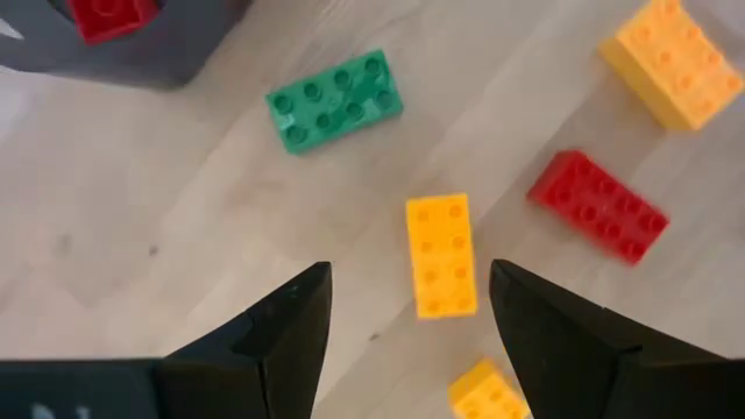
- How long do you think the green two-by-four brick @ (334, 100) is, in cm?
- 6.2 cm
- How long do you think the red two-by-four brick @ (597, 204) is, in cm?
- 6.6 cm
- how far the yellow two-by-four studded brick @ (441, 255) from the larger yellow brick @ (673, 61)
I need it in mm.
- 147 mm
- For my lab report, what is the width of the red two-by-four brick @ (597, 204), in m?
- 0.031 m
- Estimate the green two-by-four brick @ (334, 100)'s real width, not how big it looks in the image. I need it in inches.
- 1.2 in
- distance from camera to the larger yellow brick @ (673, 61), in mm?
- 181 mm
